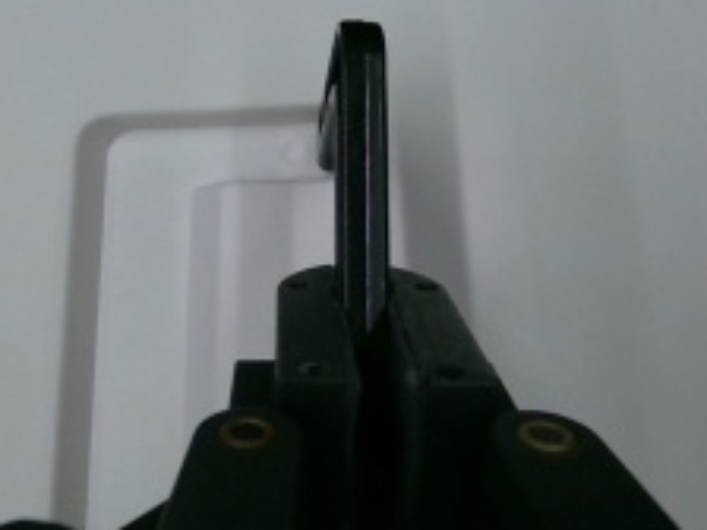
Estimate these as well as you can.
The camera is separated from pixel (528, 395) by 14 cm.
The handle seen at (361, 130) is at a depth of 10 cm.
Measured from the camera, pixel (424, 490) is 8 cm away.
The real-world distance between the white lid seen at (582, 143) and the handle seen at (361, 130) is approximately 8 cm.
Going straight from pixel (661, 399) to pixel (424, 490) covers 8 cm.
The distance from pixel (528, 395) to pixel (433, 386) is 7 cm.
